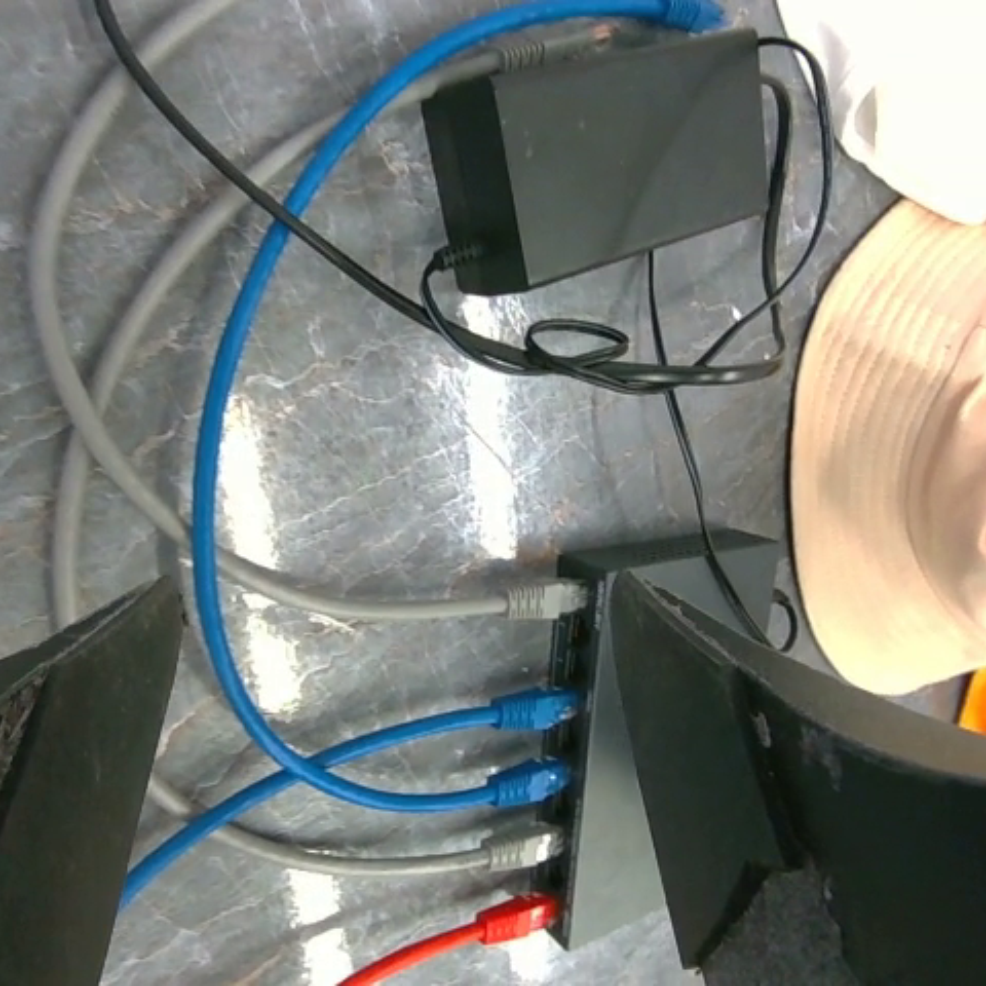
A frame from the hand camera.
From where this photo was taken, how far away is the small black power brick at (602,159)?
The depth is 23.0cm.
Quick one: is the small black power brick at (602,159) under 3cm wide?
no
